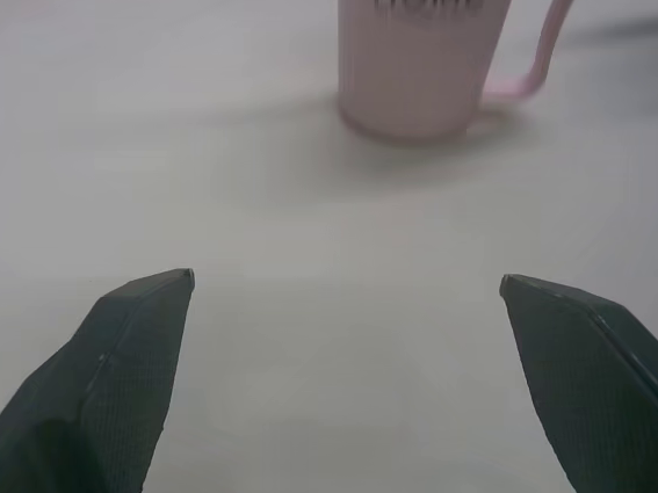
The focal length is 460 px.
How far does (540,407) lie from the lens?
84mm

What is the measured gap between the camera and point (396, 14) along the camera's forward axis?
19.2 centimetres

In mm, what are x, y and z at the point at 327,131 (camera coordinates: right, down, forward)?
(-1, -63, 254)

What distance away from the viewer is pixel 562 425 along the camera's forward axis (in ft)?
0.252

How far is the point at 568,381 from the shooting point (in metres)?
0.076

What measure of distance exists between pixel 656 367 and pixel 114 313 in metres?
0.079

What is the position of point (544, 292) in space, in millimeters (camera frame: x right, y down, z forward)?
(40, 9, 85)

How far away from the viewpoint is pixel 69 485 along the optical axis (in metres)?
0.056

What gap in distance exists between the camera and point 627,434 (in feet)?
0.207

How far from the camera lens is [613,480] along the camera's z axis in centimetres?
6.5

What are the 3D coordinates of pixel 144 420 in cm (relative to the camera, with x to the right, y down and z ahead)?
(-3.0, 2.8, 7.1)

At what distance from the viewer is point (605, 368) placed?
2.68 inches

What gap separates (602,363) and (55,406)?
0.251 feet

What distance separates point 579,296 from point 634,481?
0.096 feet

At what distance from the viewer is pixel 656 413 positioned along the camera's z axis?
59 millimetres
